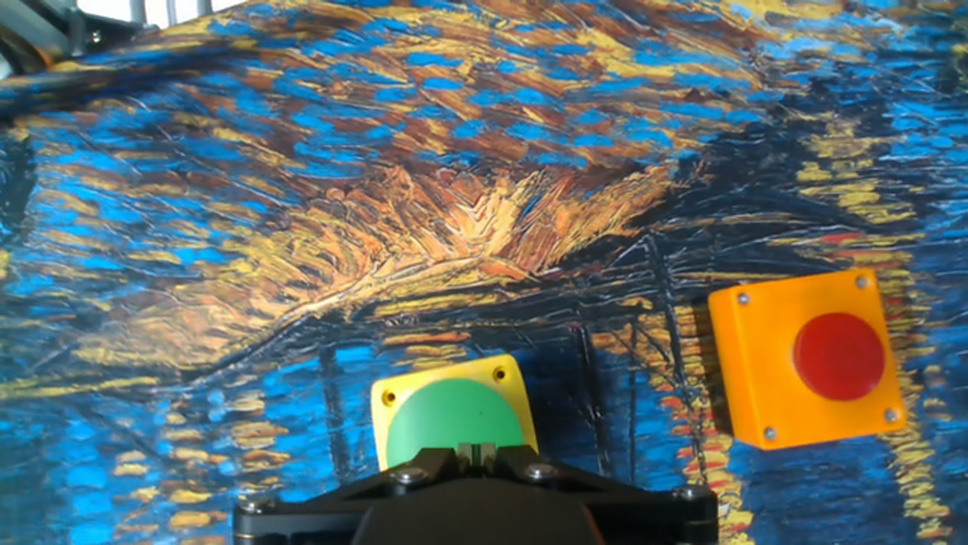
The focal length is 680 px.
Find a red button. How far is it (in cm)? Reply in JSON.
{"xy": [809, 361], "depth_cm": 30.3}
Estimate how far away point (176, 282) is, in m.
0.391
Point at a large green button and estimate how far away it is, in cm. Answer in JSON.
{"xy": [452, 412], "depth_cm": 29.6}
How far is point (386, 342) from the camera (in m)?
0.386
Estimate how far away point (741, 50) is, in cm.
41.3
